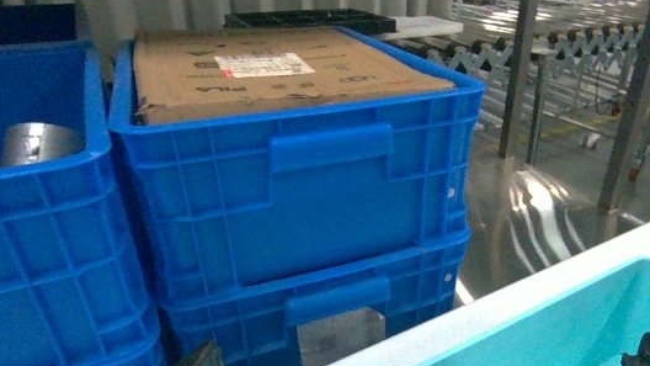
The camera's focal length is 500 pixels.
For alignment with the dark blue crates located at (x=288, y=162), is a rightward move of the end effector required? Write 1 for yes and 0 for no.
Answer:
0
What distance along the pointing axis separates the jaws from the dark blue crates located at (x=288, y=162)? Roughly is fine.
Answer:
Roughly 0.29 meters.
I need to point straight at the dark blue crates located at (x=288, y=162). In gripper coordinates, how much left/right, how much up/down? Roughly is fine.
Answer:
Left by 0.08 meters / down by 0.08 meters.
